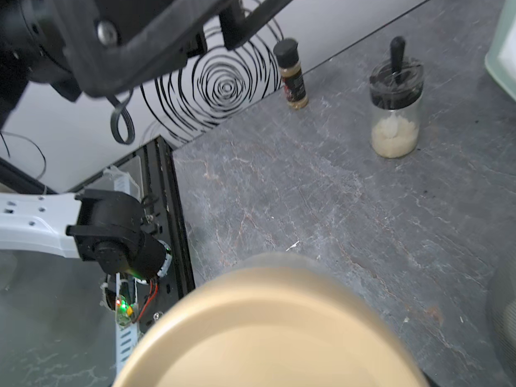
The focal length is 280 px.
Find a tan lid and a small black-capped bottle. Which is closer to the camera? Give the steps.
Tan lid: pixel (269, 378), depth ≈ 6.3 cm
Small black-capped bottle: pixel (285, 49), depth ≈ 45.2 cm
Compare the depths: 6.3 < 45.2
Closer to the camera: tan lid
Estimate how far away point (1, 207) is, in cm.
30.7
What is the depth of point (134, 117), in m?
0.602
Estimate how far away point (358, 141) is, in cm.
45.0
